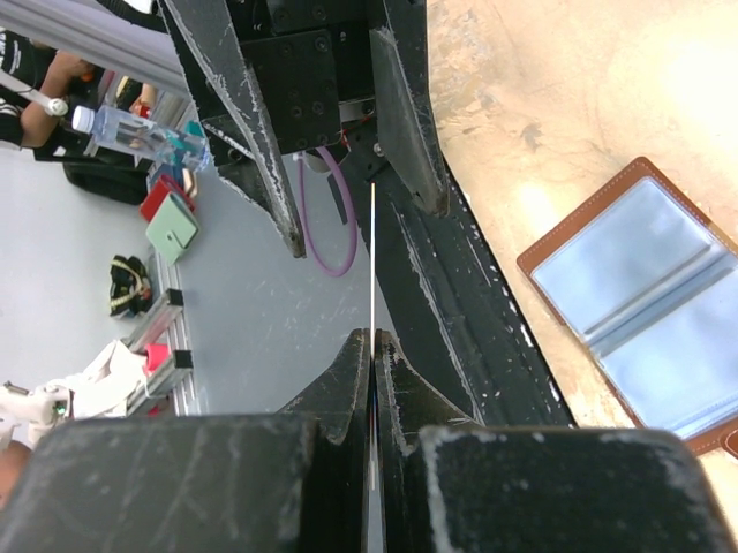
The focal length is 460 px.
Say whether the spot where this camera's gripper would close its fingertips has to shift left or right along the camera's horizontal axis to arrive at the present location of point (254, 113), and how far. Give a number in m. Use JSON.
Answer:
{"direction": "left", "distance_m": 0.038}

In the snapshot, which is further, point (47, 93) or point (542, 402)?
point (47, 93)

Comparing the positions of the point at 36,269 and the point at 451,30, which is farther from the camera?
the point at 36,269

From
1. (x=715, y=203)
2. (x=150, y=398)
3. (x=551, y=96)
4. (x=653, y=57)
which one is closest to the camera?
(x=715, y=203)

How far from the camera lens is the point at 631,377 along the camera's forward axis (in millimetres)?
268

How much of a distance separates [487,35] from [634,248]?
8.83 inches

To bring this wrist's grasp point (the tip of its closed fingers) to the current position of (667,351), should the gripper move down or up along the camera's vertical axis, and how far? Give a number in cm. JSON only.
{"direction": "down", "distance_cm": 2.1}

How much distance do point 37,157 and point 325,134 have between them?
6.032 feet

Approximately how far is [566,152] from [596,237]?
0.239ft

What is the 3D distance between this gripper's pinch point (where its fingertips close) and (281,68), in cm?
11.4

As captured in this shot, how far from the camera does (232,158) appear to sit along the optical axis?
19.0 cm

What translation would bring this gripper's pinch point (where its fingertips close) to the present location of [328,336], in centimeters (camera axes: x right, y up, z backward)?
(-5.1, -3.8, -32.3)

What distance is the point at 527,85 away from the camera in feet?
1.137

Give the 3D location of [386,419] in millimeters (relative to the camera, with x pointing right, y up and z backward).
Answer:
(1, -23, -76)

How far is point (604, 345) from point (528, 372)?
0.060m

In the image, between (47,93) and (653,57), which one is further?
(47,93)

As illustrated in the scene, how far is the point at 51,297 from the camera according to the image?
7.283 ft

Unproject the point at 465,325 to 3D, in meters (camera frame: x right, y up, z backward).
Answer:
(0.069, -0.033, -0.363)

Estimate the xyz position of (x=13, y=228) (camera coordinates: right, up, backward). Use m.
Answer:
(-1.820, 0.274, -2.234)

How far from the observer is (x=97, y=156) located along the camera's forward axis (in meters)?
1.492

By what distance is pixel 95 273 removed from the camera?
240.3 cm

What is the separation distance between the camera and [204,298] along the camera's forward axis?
2.233 ft

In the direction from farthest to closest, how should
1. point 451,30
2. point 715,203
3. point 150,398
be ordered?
point 150,398 > point 451,30 > point 715,203

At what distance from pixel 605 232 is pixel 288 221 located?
0.220 metres

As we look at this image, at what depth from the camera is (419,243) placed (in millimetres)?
403

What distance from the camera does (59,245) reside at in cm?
233.8

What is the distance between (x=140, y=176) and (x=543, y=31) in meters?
2.587
